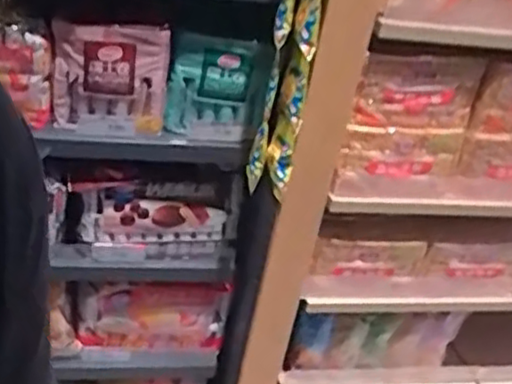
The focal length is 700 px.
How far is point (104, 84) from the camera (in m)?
1.10
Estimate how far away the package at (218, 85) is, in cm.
113.9
